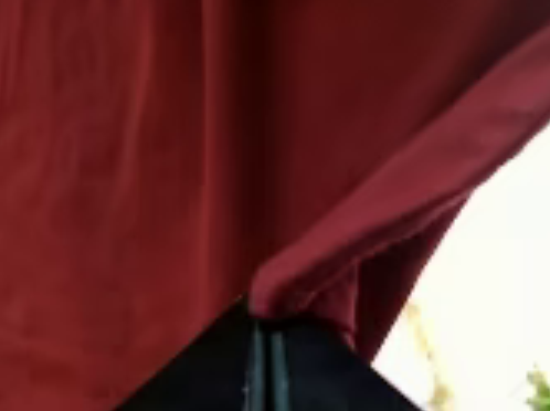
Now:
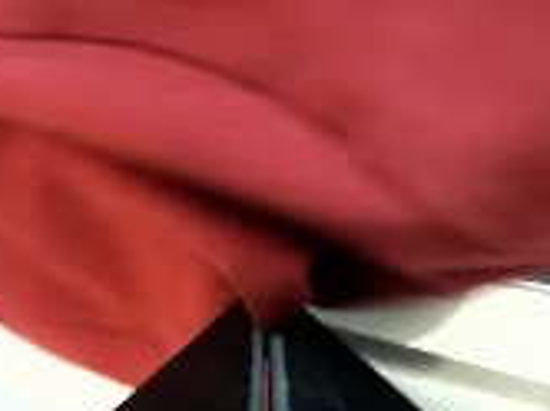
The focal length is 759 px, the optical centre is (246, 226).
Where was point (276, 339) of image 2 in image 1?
on the gripper
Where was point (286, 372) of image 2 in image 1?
on the gripper
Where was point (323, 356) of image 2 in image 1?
on the gripper
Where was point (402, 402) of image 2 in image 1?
on the gripper
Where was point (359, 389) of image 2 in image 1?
on the gripper
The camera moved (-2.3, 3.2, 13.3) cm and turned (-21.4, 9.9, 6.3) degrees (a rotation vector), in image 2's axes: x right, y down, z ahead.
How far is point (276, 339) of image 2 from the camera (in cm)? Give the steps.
Match in image 1: it moves with the camera, so can't triangulate
Depth by eye ≈ 14.1 cm
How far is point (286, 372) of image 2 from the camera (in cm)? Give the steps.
Match in image 1: it moves with the camera, so can't triangulate
Depth by eye ≈ 12.6 cm
